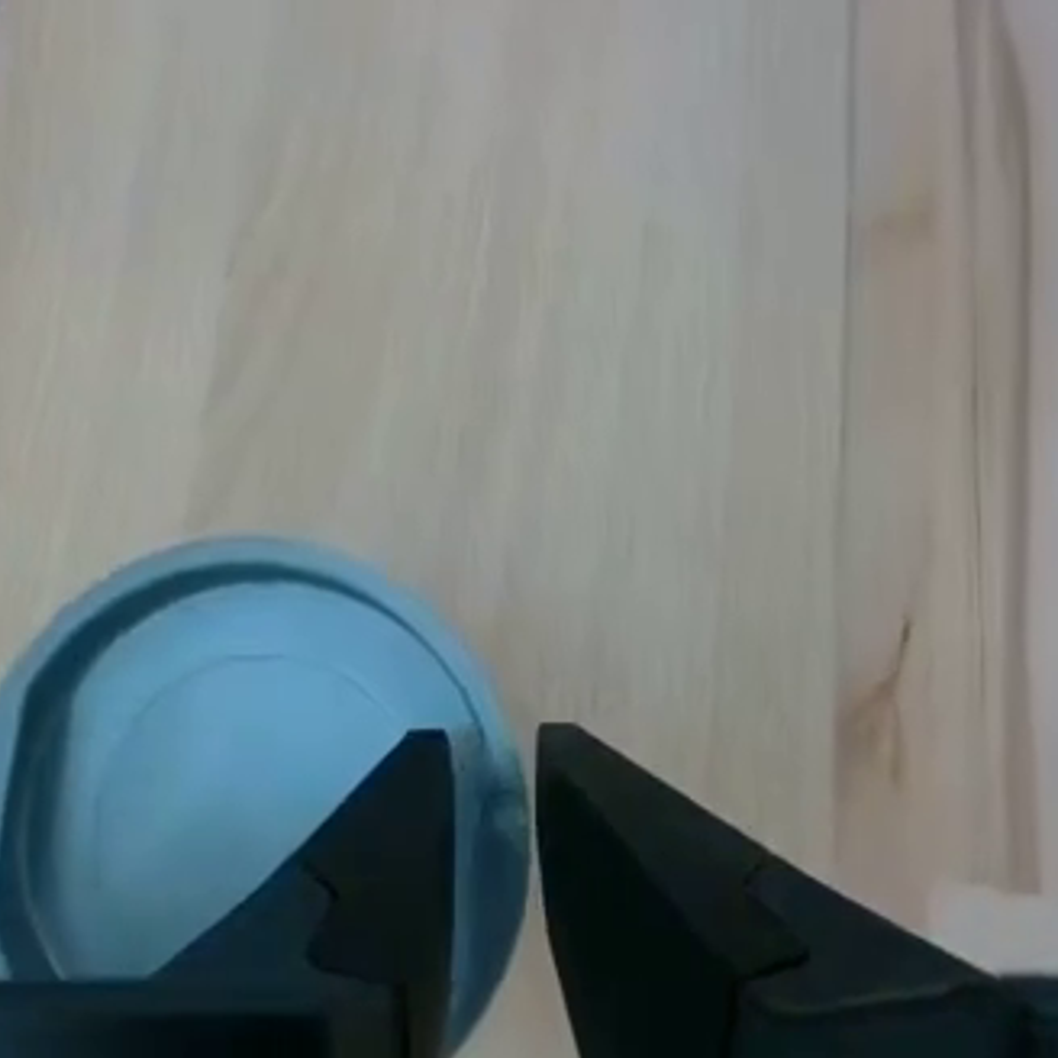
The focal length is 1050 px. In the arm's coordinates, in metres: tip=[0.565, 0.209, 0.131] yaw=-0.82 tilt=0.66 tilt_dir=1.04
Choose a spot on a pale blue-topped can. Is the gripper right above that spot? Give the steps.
Pale blue-topped can: at (195, 791)
Going straight down, the gripper lands at: (487, 772)
Gap right in the picture ≈ -0.029 m
Gap up in the picture ≈ -0.002 m
Picture right, in the arm's axes = (cos(yaw), sin(yaw)) = (cos(-0.82), sin(-0.82)) = (0.682, -0.731)
Picture up, in the arm's axes = (-sin(yaw), cos(yaw)) = (0.731, 0.682)
Move = gap right · picture right + gap up · picture up = -0.029 · (0.682, -0.731) + (-0.002) · (0.731, 0.682) = (-0.021, 0.020) m
Goal = tip + move = (0.565, 0.209) + (-0.021, 0.020) = (0.544, 0.229) m
Distance to move = √((-0.021)² + 0.020²) = 0.029 m
Lined up (within 0.02 m)? 0.029 ≥ 0.02, so no
